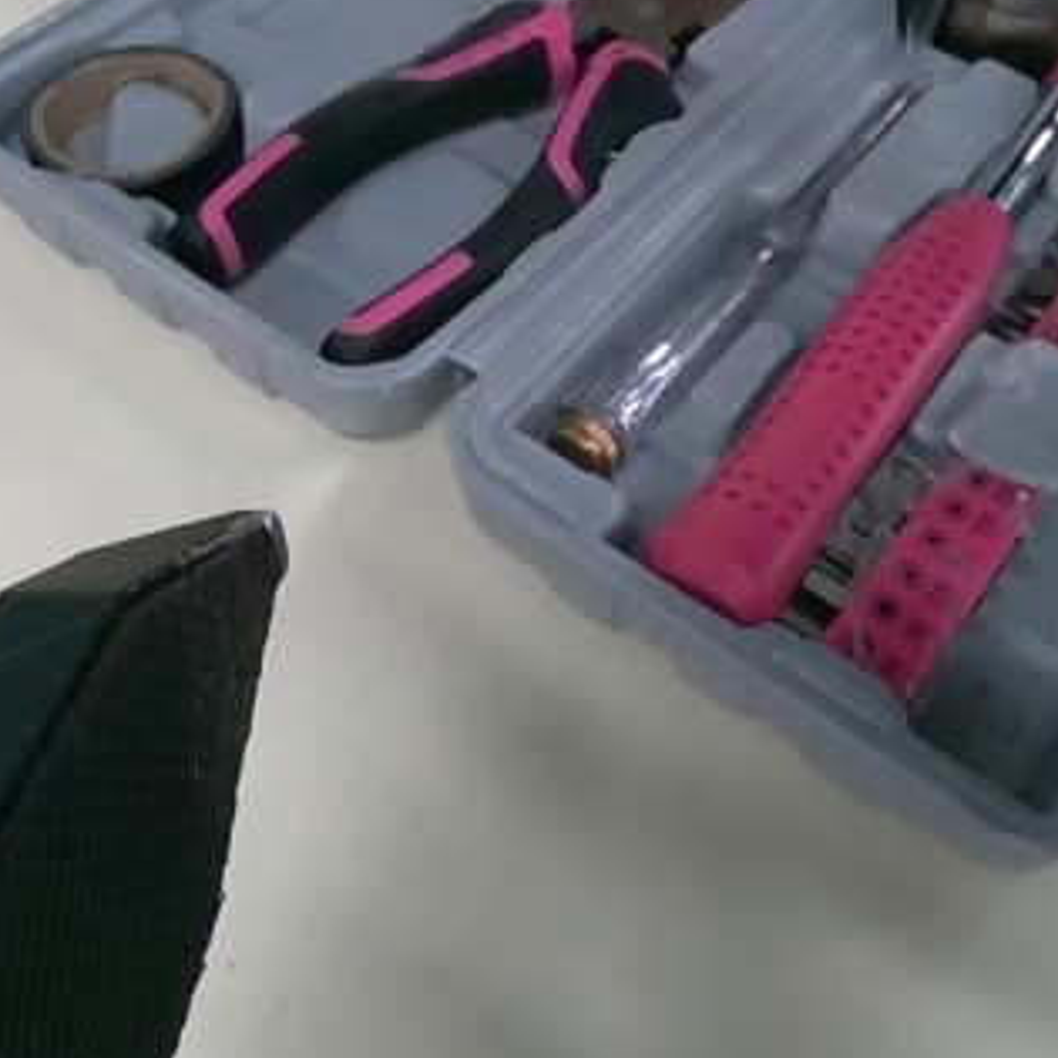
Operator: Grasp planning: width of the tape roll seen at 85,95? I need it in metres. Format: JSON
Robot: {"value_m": 0.044}
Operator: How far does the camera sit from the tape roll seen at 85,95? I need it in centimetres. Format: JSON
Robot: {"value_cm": 27.1}
